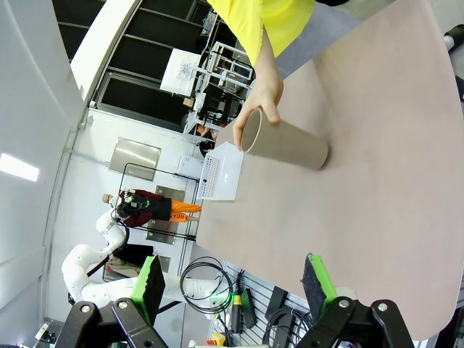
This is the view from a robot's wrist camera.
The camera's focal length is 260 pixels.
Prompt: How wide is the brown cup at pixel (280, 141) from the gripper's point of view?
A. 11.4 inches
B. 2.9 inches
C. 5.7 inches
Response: B

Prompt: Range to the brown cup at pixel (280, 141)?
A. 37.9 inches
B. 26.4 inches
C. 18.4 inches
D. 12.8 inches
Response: C

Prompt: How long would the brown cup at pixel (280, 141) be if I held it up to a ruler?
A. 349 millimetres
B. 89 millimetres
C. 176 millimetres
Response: C

